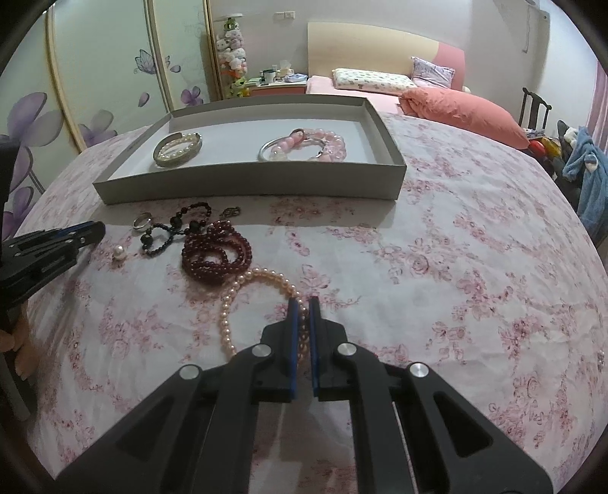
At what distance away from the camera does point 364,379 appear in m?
0.06

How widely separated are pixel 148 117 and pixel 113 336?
149.2 centimetres

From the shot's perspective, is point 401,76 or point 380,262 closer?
point 380,262

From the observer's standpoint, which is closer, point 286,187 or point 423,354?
point 423,354

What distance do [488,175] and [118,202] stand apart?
1.487ft

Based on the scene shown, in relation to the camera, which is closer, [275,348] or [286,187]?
[275,348]

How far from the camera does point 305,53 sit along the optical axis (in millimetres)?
1519

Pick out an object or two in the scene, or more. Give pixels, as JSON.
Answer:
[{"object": "pink pearl necklace", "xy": [243, 299]}]

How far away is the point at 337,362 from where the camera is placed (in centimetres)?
7.0

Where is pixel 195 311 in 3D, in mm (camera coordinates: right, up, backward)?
(-65, -39, -128)

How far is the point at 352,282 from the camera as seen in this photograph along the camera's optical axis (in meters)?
0.14

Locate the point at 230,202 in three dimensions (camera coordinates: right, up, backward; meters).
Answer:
(-0.061, 0.038, -0.187)

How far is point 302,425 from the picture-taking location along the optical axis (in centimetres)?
8.8

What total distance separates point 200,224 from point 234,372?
0.431 feet

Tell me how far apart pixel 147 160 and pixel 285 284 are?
27.8 cm

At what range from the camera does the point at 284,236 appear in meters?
0.16

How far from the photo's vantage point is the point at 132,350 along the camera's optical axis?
10.8 cm

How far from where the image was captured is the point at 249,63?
1.60m
